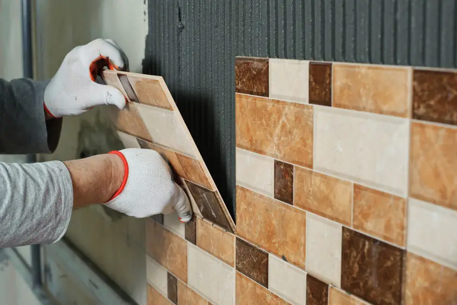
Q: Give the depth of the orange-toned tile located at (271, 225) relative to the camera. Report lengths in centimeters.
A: 123.5
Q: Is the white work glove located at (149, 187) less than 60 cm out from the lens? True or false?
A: False.
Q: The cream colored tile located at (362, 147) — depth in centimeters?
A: 104.3
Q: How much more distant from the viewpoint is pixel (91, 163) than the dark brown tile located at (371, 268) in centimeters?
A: 28.1
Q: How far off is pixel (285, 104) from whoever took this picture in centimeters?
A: 115.6
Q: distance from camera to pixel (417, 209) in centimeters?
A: 99.0
